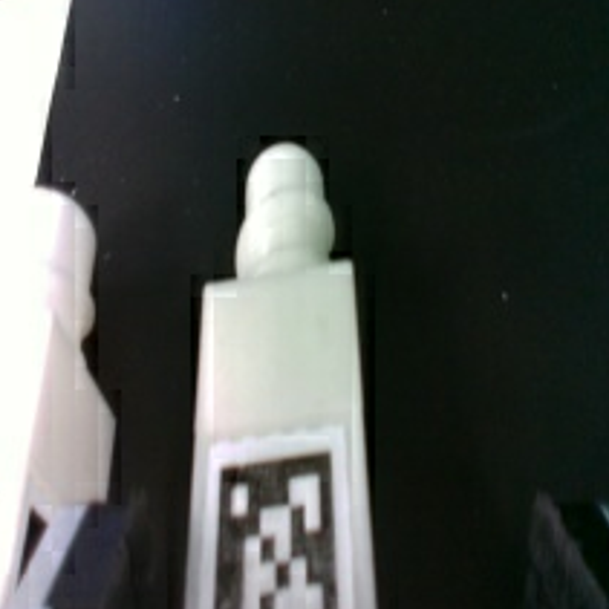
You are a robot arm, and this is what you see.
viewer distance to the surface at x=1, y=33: 178 mm.
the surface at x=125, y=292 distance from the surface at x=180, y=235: 18 mm.
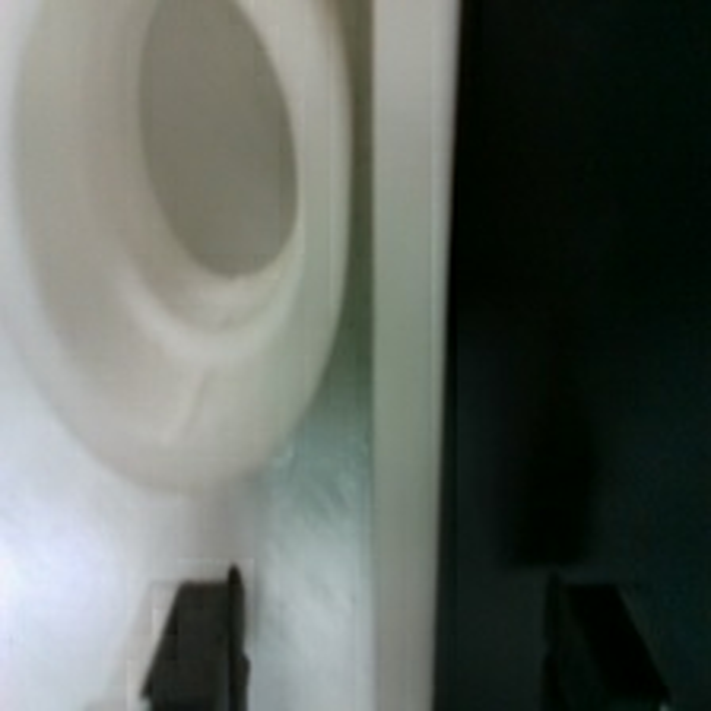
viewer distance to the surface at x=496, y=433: 97 mm.
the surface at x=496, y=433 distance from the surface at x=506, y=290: 16 mm.
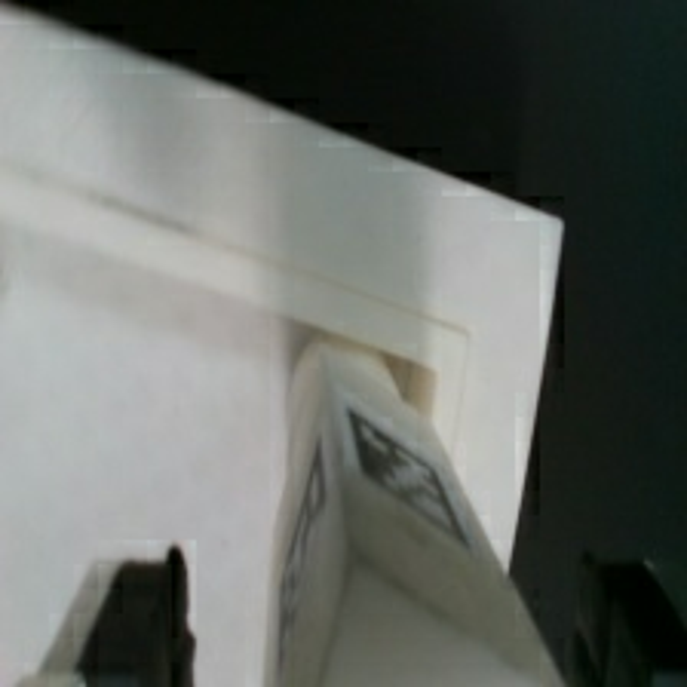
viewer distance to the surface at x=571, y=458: 161 mm.
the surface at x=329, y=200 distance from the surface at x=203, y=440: 61 mm.
